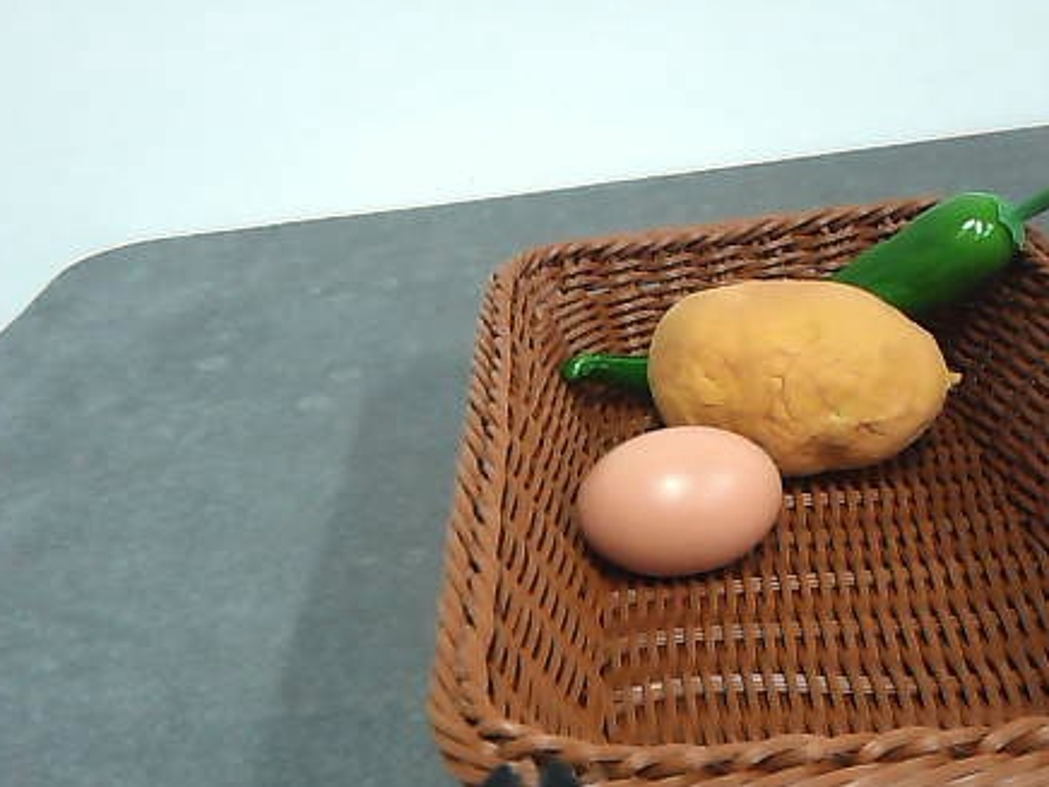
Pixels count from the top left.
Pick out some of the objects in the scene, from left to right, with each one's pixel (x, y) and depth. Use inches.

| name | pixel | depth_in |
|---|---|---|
| brown egg | [674, 501] | 11.9 |
| yellow squash | [819, 374] | 12.7 |

